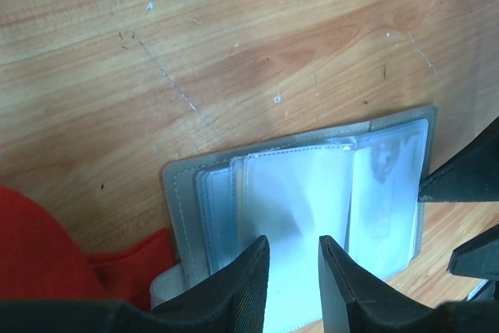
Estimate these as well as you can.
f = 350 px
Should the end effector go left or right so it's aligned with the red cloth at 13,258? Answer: left
